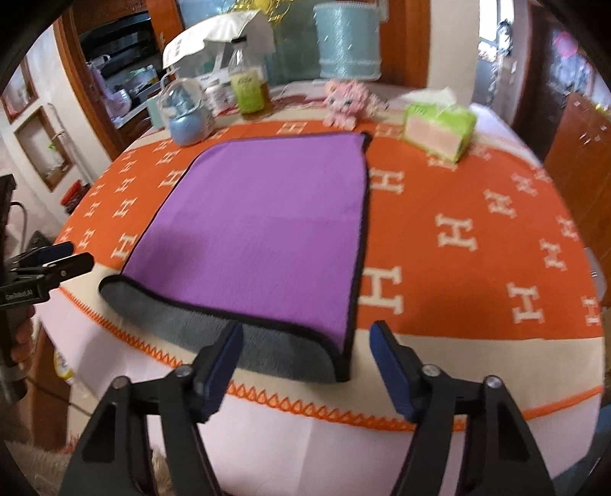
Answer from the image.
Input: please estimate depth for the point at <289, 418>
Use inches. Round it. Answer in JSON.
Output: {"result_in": 6}
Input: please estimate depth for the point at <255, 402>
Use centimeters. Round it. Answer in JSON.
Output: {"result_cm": 16}
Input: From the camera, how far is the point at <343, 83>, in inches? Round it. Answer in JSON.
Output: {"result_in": 12}
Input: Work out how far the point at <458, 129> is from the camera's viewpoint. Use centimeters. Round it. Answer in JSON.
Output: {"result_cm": 24}
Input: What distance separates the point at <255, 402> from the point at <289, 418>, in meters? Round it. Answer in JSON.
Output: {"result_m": 0.03}
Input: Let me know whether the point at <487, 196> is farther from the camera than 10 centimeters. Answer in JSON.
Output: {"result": true}
